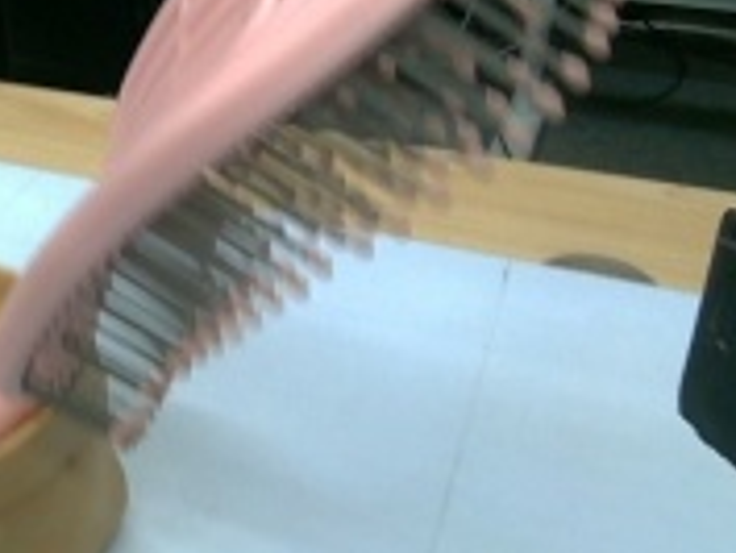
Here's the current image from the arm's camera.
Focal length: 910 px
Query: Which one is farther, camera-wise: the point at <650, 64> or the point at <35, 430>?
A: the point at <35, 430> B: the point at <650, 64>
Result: B
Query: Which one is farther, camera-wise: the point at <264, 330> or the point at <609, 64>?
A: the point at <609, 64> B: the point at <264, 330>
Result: A
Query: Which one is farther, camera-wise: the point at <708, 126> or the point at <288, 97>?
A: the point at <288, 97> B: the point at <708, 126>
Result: B
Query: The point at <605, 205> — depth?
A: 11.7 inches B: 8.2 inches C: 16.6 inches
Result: C
